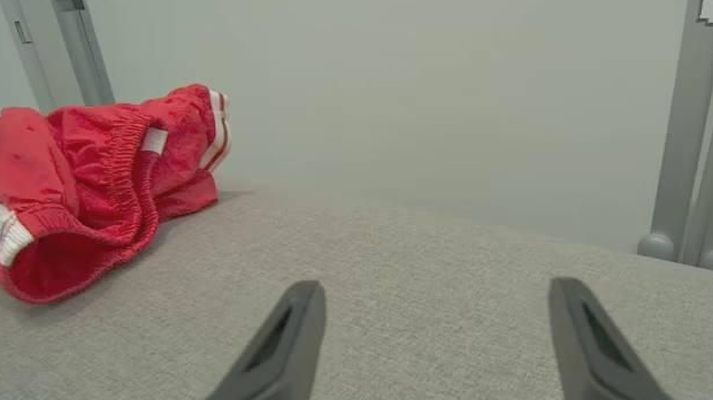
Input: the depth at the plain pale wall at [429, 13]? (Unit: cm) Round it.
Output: I'd estimate 69 centimetres.
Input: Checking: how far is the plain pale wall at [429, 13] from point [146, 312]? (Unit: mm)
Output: approx 502 millimetres
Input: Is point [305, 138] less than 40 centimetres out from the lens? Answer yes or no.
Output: no
